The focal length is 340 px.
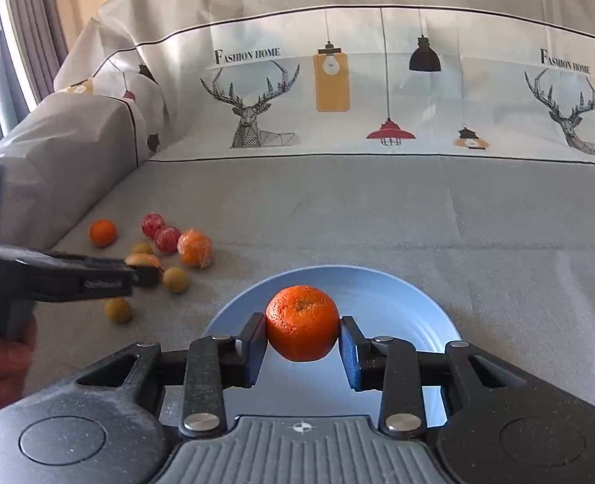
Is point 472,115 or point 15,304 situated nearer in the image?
point 15,304

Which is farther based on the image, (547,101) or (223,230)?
(547,101)

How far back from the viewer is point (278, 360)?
26.3 cm

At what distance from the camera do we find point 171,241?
37.9 centimetres

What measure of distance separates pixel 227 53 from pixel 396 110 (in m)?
0.34

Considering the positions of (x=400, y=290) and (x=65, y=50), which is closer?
(x=400, y=290)

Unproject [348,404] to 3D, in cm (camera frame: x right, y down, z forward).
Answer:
(3.7, 11.7, 22.6)

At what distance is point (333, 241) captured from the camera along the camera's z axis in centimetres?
37.1

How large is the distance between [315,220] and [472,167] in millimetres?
252

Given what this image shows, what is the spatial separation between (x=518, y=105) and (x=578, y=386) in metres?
0.52

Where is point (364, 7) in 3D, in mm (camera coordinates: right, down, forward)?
(116, -411, 492)

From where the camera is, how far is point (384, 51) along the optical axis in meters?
0.52

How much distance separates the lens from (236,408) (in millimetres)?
231

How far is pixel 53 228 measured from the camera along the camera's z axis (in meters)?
0.38

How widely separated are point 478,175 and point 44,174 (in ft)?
1.97

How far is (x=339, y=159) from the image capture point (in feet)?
1.67

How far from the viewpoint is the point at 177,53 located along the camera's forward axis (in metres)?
0.58
